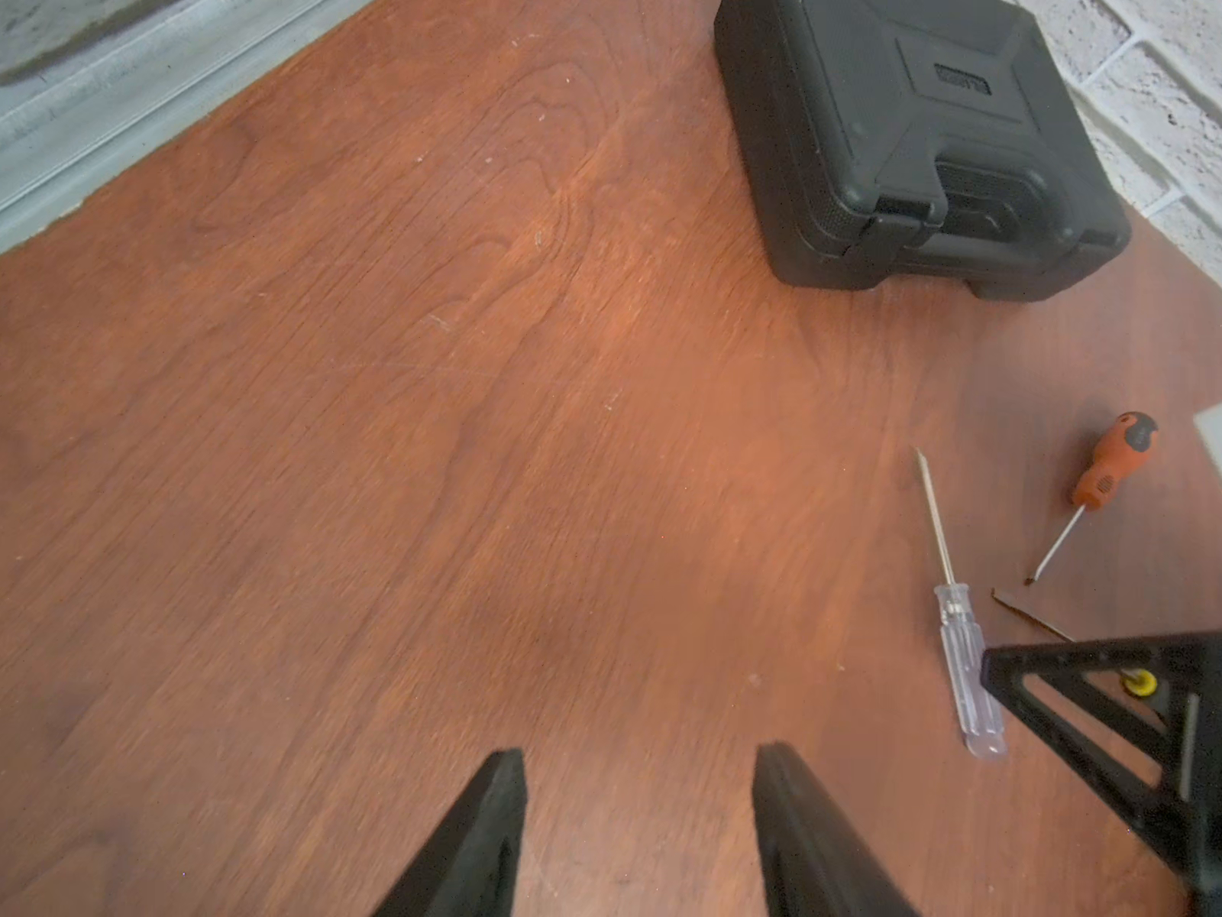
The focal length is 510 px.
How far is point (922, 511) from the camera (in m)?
0.282
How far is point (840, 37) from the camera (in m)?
0.268
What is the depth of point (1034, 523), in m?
0.307
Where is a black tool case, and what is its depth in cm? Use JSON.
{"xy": [913, 142], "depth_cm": 26.3}
